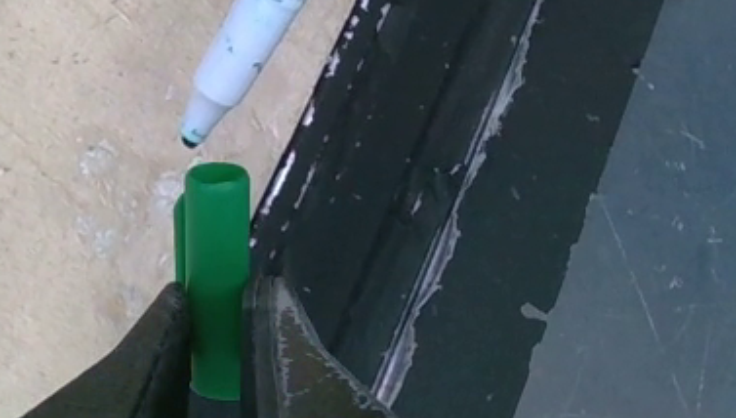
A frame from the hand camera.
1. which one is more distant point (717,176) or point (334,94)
Point (717,176) lies farther out.
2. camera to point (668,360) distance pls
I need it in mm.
I'd say 331 millimetres.
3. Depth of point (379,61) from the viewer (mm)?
The camera is 293 millimetres from point (379,61).
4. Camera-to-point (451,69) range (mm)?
Looks like 303 millimetres.
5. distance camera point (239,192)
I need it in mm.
I'd estimate 135 millimetres.
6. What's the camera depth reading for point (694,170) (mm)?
Point (694,170) sits about 343 millimetres away.
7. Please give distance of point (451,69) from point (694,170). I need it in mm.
I get 111 millimetres.
